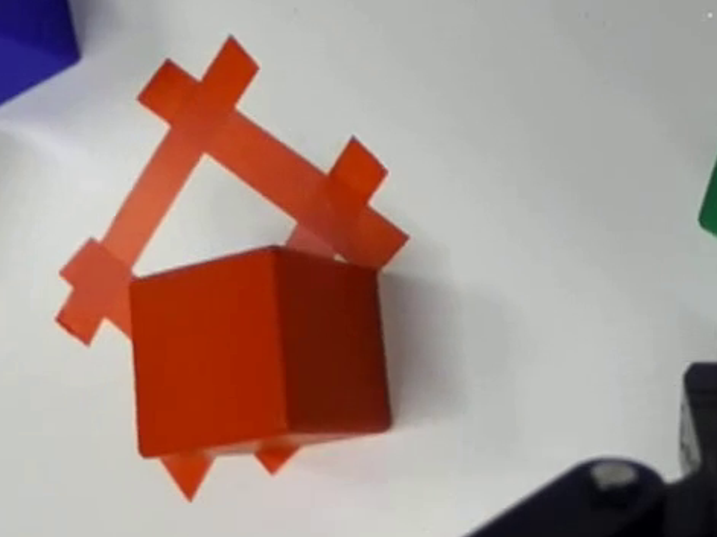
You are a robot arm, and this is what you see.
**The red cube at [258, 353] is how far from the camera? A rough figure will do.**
28 centimeters

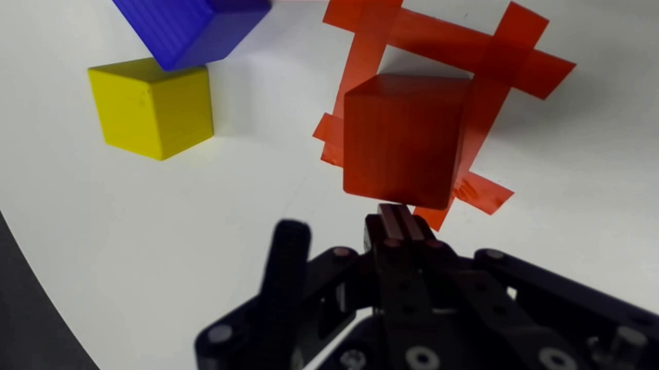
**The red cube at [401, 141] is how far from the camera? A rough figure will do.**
15 centimeters

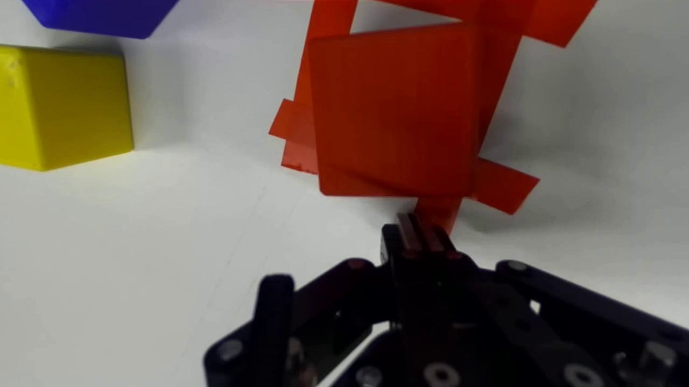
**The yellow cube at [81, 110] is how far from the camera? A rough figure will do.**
17 centimeters

